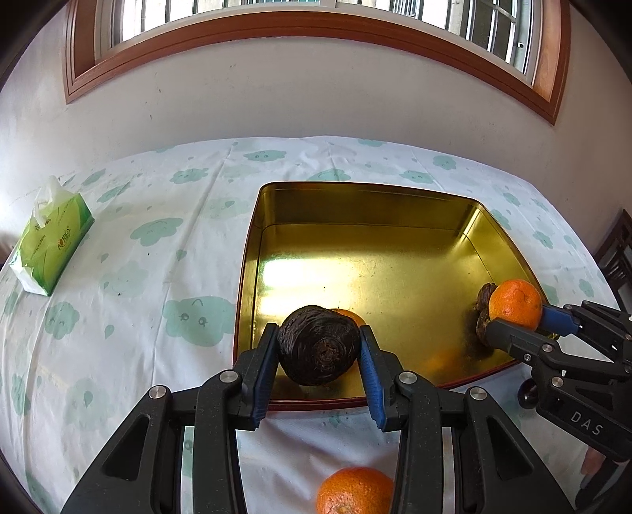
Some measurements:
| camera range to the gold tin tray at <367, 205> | 22.9 cm |
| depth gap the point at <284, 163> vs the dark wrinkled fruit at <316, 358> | 23.8 cm |
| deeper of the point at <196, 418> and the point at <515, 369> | The point at <515, 369> |
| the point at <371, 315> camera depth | 18.0 cm |
